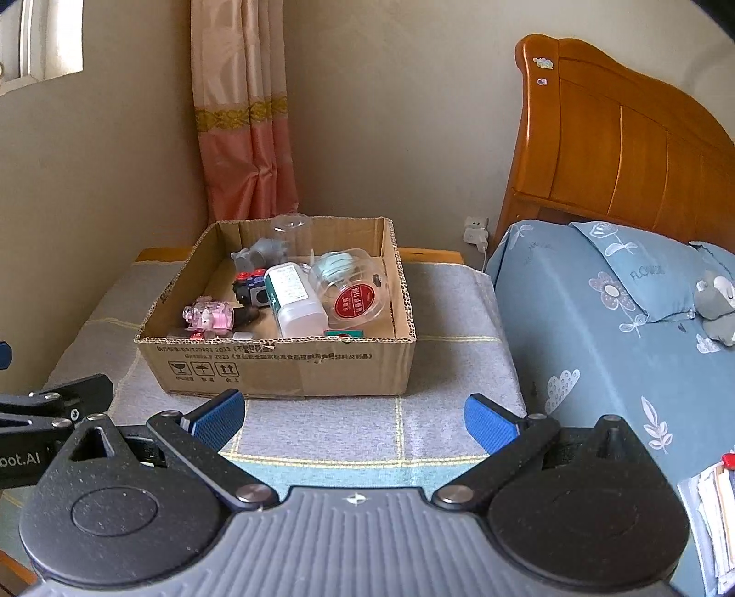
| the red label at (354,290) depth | 0.334 m |
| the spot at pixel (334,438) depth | 0.289 m |
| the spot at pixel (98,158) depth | 0.412 m |
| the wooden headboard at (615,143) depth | 0.750 m |
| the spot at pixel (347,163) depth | 1.050 m |
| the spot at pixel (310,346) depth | 0.269 m |
